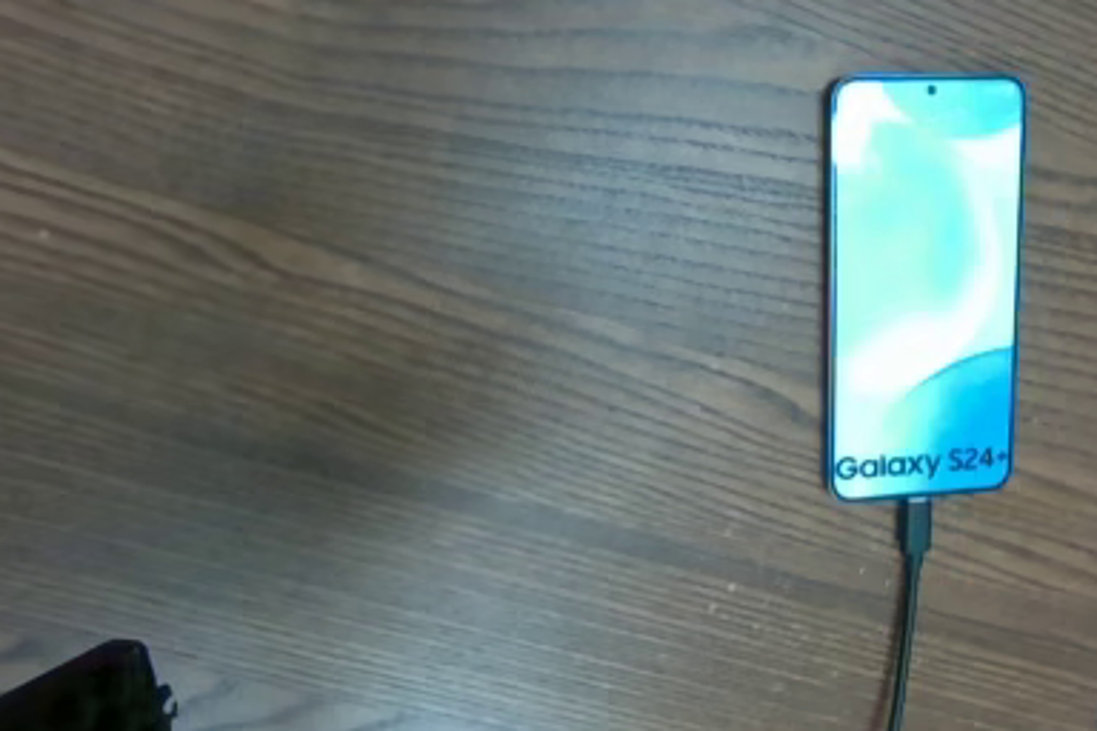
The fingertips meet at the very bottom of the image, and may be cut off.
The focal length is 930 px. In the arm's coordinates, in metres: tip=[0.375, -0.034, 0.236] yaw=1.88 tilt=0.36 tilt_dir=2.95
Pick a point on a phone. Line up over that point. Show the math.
Phone: at (929, 129)
Where the gripper would land: (486, 365)
Gap right in the picture ≈ 0.159 m
Gap up in the picture ≈ 0.087 m
Picture right, in the arm's axes = (cos(yaw), sin(yaw)) = (cos(1.88), sin(1.88)) = (-0.304, 0.953)
Picture up, in the arm's axes = (-sin(yaw), cos(yaw)) = (-0.953, -0.304)
Move = gap right × picture right + gap up × picture up = 0.159 × (-0.304, 0.953) + 0.087 × (-0.953, -0.304) = (-0.131, 0.125) m
Target = tip + move = (0.375, -0.034) + (-0.131, 0.125) = (0.244, 0.091) m
Distance to move = √((-0.131)² + 0.125²) = 0.181 m
Lined up to begin with (within 0.02 m)? 0.181 ≥ 0.02, so no
